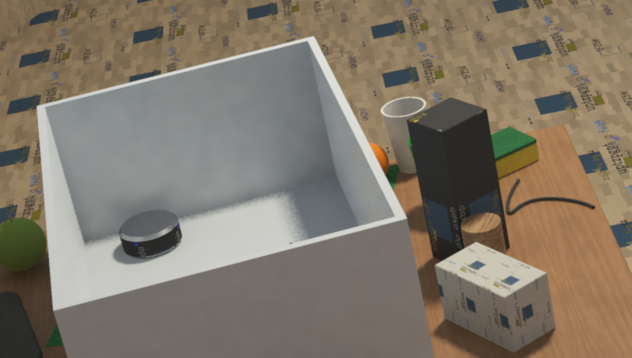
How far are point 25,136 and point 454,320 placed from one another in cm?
298.9

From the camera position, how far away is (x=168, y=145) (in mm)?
2489

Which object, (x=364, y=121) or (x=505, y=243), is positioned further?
(x=364, y=121)

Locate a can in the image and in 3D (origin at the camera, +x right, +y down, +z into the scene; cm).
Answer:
(150,233), at (-22.9, 7.6, 243.0)

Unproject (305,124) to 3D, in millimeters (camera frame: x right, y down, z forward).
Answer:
(-14, -79, 2512)

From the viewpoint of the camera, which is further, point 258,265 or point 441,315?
point 441,315

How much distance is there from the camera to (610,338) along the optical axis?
204.2 centimetres

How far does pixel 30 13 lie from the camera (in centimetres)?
581.5

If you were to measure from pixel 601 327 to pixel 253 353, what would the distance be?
0.420 meters

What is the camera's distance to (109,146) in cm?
247.4

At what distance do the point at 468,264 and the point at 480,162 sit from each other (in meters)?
0.161

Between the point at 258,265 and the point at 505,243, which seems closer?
the point at 258,265

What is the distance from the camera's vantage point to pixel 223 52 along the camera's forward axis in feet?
17.107

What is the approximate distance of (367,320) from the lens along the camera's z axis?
6.488 ft

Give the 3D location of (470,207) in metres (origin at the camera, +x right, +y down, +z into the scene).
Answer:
(0.196, 0.036, 2.217)

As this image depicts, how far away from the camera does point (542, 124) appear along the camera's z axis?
4357mm

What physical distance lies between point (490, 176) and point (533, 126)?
2162mm

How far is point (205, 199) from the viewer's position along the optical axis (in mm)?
2533
